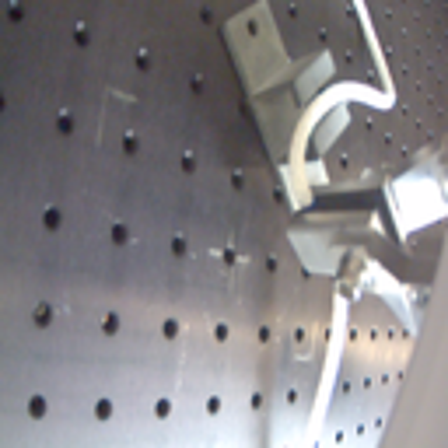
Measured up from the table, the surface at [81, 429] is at 0.0 inches.
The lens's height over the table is 4.9 inches.
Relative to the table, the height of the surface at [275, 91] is 0.7 inches.
